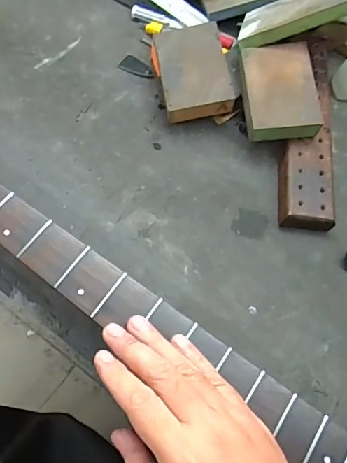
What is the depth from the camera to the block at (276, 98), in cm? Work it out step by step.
Opposite edges: (276, 44), (287, 139)
Physical span parallel to the image plane ≈ 10.0 cm
Apparent span = sqrt((287 - 276)^2 + (139 - 44)^2) = 96 px
Focal length ≈ 430 px
Depth = focal length * physical span / apparent span = 430 * 10.0 / 96 = 44.8 cm
